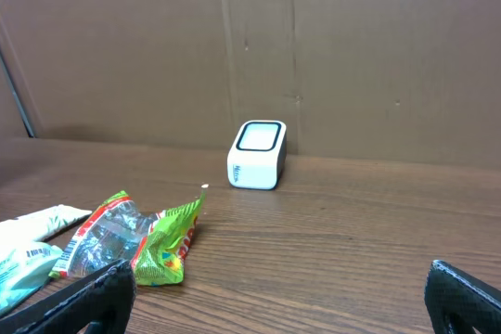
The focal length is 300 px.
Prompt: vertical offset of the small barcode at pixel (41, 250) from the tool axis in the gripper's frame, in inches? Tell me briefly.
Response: It's 6.4 inches down in the gripper's frame.

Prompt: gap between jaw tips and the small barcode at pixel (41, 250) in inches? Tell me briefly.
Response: Approximately 15.0 inches.

